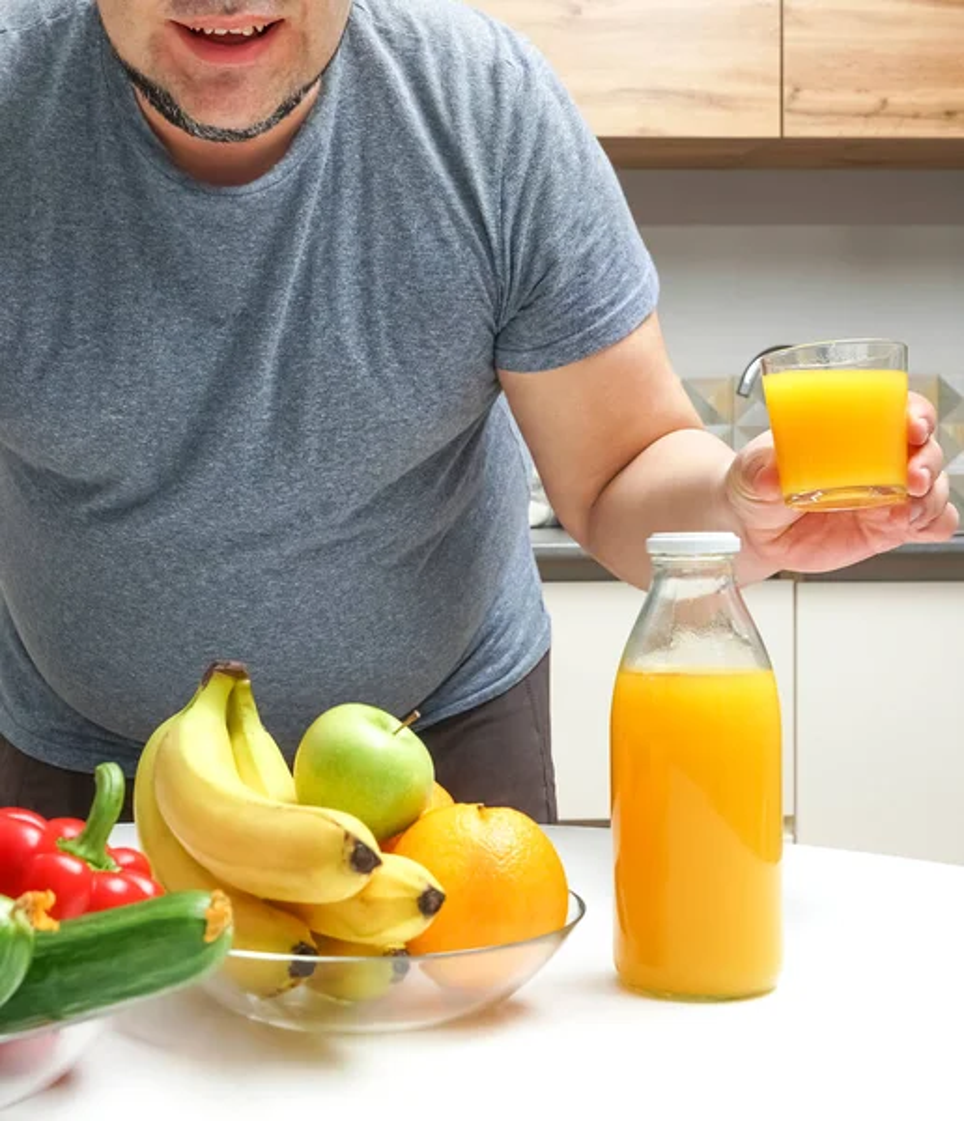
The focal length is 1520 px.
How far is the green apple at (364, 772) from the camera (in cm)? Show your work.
Opposite edges: (302, 737), (430, 800)
True span ≈ 6.7 cm
Apparent span = sqrt((430 - 302)^2 + (800 - 737)^2) = 143 px
Depth = focal length * true span / apparent span = 1520 * 6.7 / 143 = 71.2 cm
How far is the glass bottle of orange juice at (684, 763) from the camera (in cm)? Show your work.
Opposite edges: (696, 531), (696, 998)
True span ≈ 22.7 cm
Apparent span = 998 - 531 = 467 px
Depth = focal length * true span / apparent span = 1520 * 22.7 / 467 = 73.9 cm
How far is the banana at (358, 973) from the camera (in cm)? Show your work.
Opposite edges: (319, 956), (408, 968)
True span ≈ 3.8 cm
Apparent span = sqrt((408 - 319)^2 + (968 - 956)^2) = 90 px
Depth = focal length * true span / apparent span = 1520 * 3.8 / 90 = 64.2 cm
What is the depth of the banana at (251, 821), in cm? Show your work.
Opposite edges: (189, 702), (351, 897)
True span ≈ 11.1 cm
Apparent span = sqrt((351 - 189)^2 + (897 - 702)^2) = 254 px
Depth = focal length * true span / apparent span = 1520 * 11.1 / 254 = 66.4 cm
